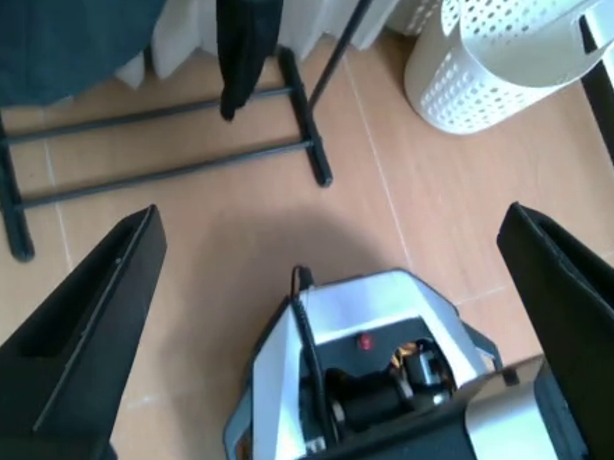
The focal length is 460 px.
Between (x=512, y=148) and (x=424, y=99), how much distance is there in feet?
1.179

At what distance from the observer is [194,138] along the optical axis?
118.8 centimetres

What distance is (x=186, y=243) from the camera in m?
1.107

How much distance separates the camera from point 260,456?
0.851 meters

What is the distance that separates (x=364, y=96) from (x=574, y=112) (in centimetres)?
74.4

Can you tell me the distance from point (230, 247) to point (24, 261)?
18.24 inches

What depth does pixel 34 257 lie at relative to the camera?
3.340 feet

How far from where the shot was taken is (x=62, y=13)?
1.157 feet

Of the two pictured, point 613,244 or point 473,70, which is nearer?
point 473,70

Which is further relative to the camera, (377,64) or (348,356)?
(377,64)

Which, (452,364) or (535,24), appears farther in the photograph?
(535,24)

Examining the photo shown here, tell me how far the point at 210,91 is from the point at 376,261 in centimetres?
63.7

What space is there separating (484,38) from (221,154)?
2.756 ft

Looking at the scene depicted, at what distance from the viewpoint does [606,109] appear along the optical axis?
1476 millimetres

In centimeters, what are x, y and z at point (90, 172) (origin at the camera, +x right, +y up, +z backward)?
(-53.1, 14.2, -110.5)

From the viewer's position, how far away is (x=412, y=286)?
0.962 meters

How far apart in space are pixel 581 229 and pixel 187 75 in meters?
1.257

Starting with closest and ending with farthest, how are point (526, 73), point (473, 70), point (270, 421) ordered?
point (270, 421), point (473, 70), point (526, 73)

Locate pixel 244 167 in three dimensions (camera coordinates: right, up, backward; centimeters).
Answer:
(-16.3, 16.3, -119.8)

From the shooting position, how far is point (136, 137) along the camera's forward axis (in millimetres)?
1153

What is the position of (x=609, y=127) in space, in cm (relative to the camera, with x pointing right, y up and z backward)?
(98.2, 33.4, -148.3)

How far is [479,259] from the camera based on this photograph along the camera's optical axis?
1297 millimetres

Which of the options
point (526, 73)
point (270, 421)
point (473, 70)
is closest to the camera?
point (270, 421)
